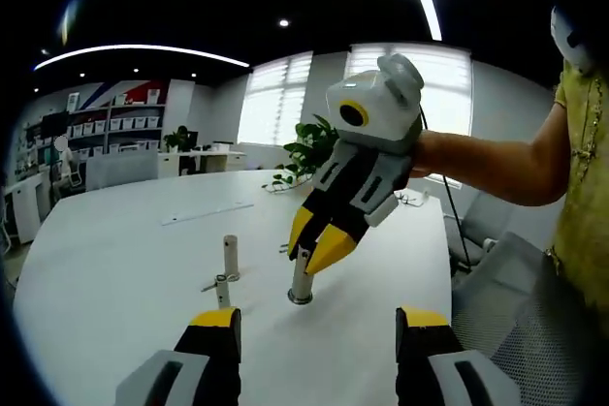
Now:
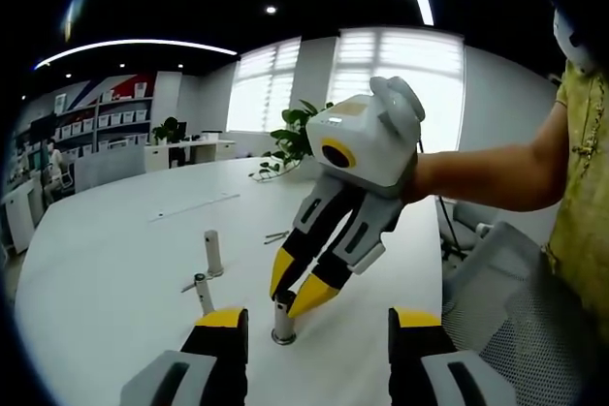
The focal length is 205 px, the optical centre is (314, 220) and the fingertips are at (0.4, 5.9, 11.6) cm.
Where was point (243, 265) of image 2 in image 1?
[260, 271]
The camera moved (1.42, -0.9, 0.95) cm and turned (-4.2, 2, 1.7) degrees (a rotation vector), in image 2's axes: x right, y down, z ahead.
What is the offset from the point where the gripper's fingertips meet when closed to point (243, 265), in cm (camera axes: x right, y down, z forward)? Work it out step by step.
In image 1: (260, 271)
Lens distortion: too large to triangulate
Depth by eye ~ 29.6 cm
Right of the camera ~ -10.9 cm
Down from the camera ~ 6.8 cm
From the fingertips = (right, down, depth) - fingertips = (-10.9, 6.8, 29.6) - (0.4, 5.9, 11.6) = (-11.3, 0.9, 18.0) cm
If I closed now, would that point be between the fingertips? no
